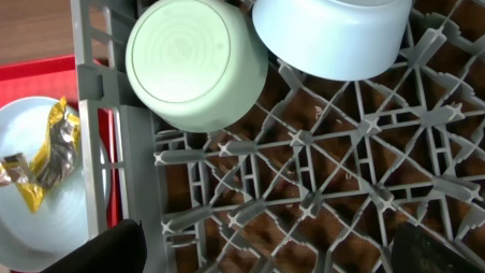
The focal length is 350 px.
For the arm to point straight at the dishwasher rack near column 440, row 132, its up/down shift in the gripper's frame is 6.8 centimeters down.
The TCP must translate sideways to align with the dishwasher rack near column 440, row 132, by 14.7 centimeters to the right.
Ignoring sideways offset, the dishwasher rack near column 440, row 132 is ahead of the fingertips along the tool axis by 18.8 centimeters.
